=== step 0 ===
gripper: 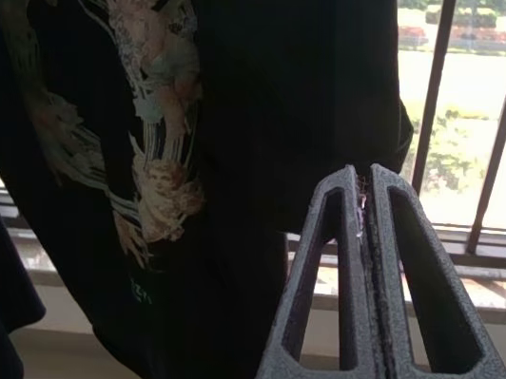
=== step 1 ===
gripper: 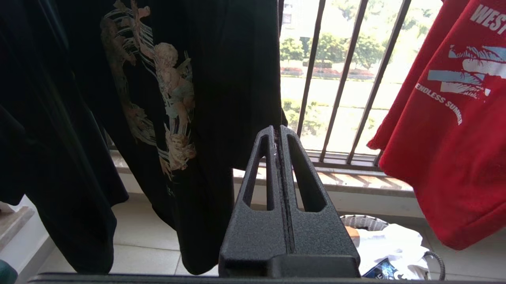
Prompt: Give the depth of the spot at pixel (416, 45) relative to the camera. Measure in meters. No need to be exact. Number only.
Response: 0.90

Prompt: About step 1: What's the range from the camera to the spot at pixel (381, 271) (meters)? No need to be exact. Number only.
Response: 0.79

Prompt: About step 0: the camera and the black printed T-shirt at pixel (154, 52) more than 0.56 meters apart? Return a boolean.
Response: false

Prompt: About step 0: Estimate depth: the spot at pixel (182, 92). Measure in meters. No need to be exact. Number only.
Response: 0.23

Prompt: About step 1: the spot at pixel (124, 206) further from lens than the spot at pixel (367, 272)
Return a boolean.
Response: true

